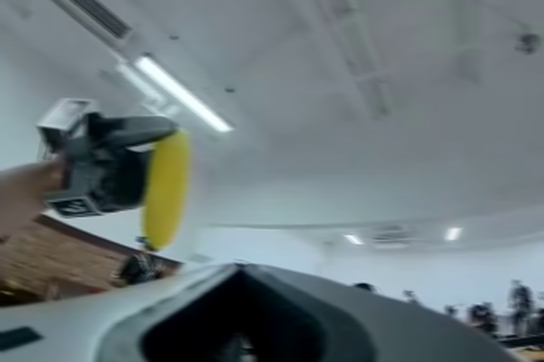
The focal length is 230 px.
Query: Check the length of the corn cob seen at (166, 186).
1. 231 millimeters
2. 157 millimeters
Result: 2. 157 millimeters
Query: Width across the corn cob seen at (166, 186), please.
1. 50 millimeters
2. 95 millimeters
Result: 1. 50 millimeters
